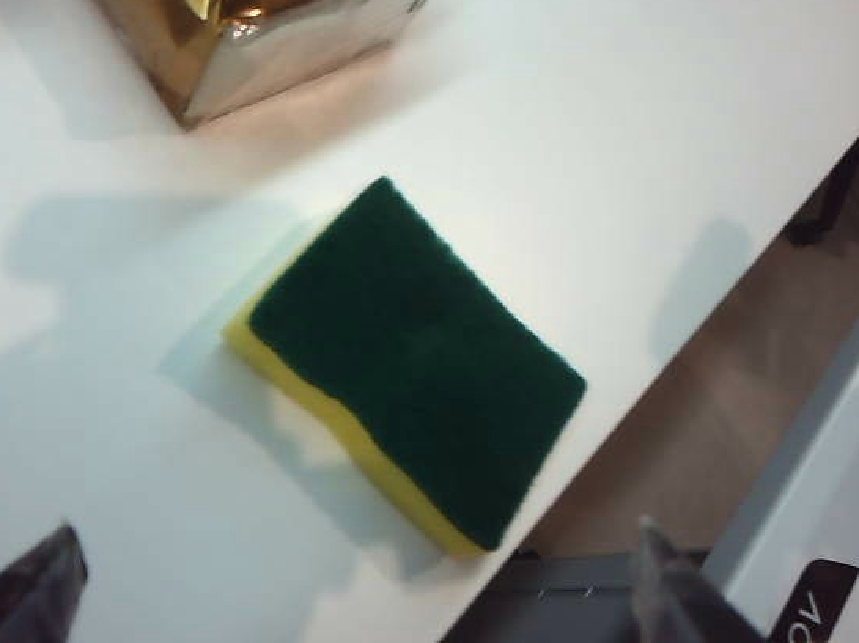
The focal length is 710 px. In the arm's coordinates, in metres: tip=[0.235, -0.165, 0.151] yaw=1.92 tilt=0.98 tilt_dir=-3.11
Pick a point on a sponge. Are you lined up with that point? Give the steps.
Sponge: at (375, 329)
Where the gripper would land, going straight down: (200, 559)
Offset right in the picture ≈ 0.038 m
Offset up in the picture ≈ 0.065 m
Picture right, in the arm's axes = (cos(yaw), sin(yaw)) = (cos(1.92), sin(1.92)) = (-0.342, 0.940)
Picture up, in the arm's axes = (-sin(yaw), cos(yaw)) = (-0.940, -0.342)
Move = offset right * picture right + offset up * picture up = 0.038 * (-0.342, 0.940) + 0.065 * (-0.940, -0.342) = (-0.074, 0.013) m
New position = tip + move = (0.235, -0.165) + (-0.074, 0.013) = (0.161, -0.152) m
Distance to move = sqrt((-0.074)^2 + 0.013^2) = 0.075 m
Lined up (within 0.02 m)? 0.075 >= 0.02, so no
